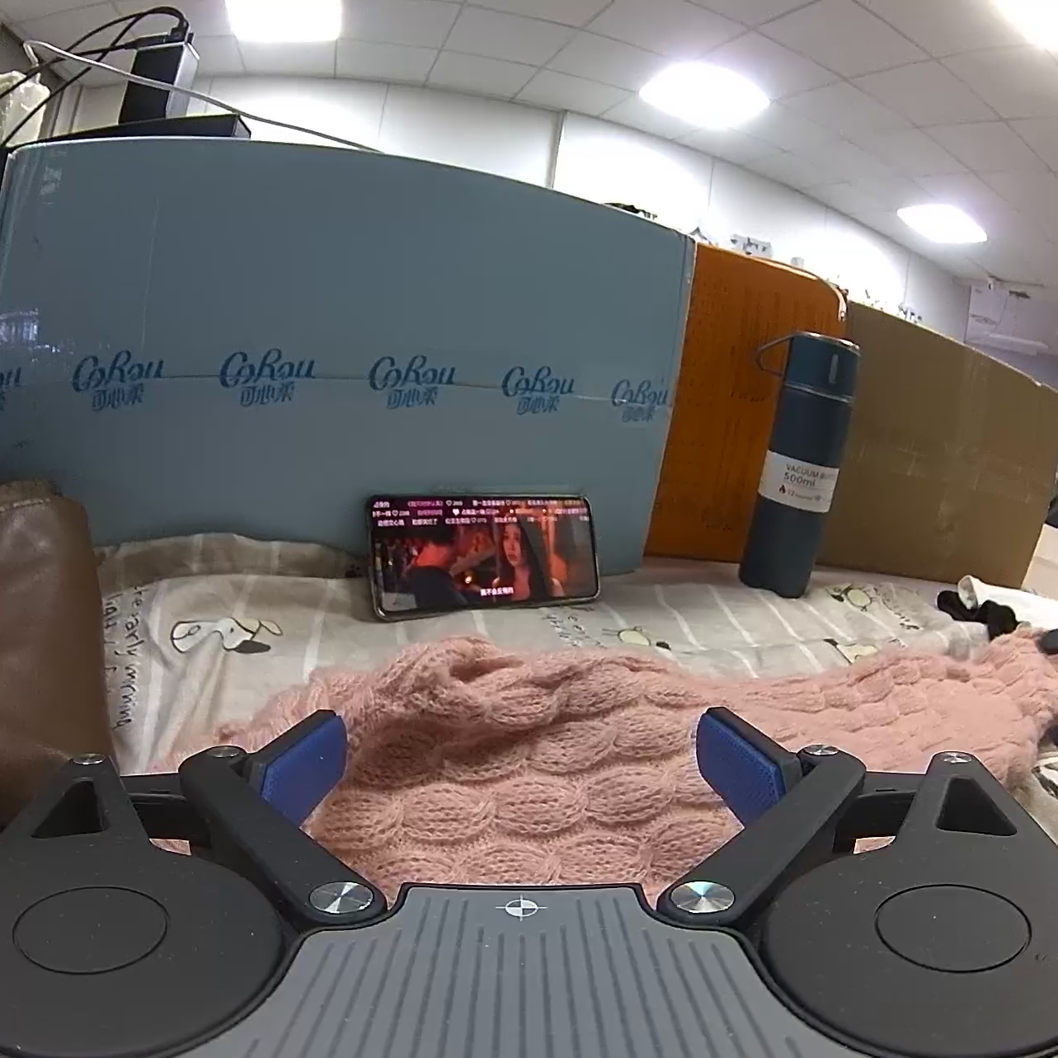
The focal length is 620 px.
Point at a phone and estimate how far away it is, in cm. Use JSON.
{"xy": [455, 552], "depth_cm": 37.8}
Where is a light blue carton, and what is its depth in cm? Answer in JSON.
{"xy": [235, 336], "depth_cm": 29.0}
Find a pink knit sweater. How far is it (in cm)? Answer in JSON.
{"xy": [491, 764], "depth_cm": 17.8}
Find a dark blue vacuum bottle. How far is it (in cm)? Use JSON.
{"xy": [808, 440], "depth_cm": 45.6}
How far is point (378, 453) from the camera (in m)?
0.355
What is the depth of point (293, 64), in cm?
263.0
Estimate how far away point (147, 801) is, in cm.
7.9
